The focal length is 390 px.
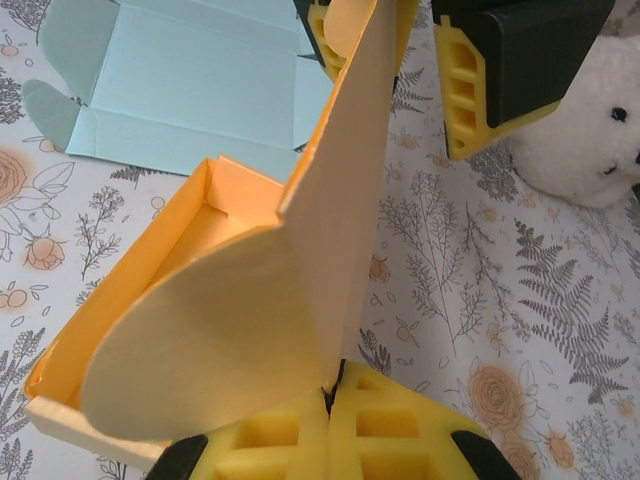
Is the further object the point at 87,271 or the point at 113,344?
the point at 87,271

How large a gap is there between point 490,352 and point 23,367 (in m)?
0.279

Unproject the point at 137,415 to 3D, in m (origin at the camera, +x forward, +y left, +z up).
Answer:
(0.064, 0.031, -0.029)

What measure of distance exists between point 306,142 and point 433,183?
0.379ft

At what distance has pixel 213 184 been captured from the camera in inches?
9.22

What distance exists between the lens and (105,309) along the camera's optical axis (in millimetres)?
164

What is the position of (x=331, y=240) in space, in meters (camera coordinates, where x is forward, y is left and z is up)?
(0.070, -0.002, 0.000)

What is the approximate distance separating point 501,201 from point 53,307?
347 mm

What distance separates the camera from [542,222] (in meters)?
0.363

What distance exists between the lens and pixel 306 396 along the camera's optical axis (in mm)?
75

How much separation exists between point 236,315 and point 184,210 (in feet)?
0.594

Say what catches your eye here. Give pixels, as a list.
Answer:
- orange paper box (120, 310)

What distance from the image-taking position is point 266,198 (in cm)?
23.2

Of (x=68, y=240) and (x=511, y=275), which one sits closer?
(x=68, y=240)

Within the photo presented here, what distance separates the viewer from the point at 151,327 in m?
0.054

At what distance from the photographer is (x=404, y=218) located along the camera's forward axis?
0.306 meters

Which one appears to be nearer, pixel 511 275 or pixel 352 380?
pixel 352 380

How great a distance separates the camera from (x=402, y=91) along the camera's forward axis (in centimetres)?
37.9
